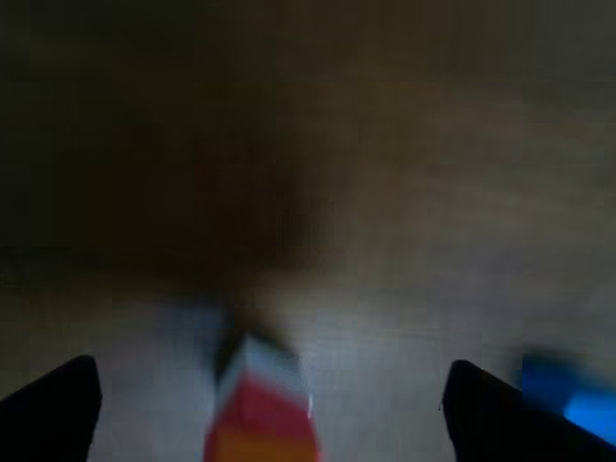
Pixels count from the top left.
i need the depth for the spot at (217, 279)
(Unit: cm) Just the number.
16.0

Which lies at a shorter distance from the camera: the spot at (581, 411) or the spot at (58, 180)?
spot at (58, 180)

Where along the depth axis is the spot at (213, 377), counting from the camera in cm? Just the number.
16.6

Next: the spot at (298, 117) or the spot at (407, 390), which is closer to the camera?
spot at (298, 117)

How far into the scene is the spot at (466, 127), counting from the camera in cm? Just the number.
16.9

What's the 3D distance the spot at (217, 279) to the spot at (407, 390) in cm? Just the number.
9.5

